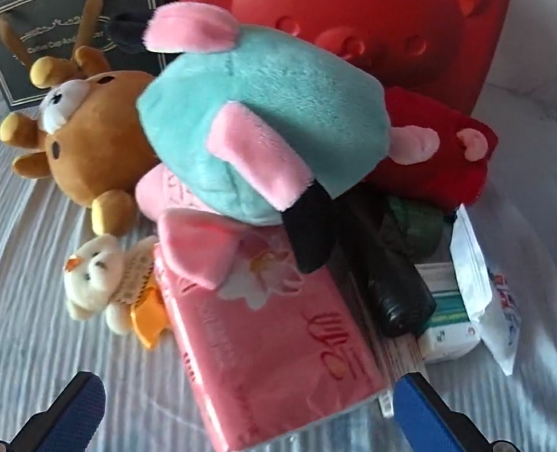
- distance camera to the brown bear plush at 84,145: 22 centimeters.
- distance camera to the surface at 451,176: 22 centimeters.
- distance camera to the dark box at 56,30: 32 centimeters.
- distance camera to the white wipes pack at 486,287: 15 centimeters.
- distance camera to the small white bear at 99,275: 19 centimeters.
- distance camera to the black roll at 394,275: 19 centimeters.
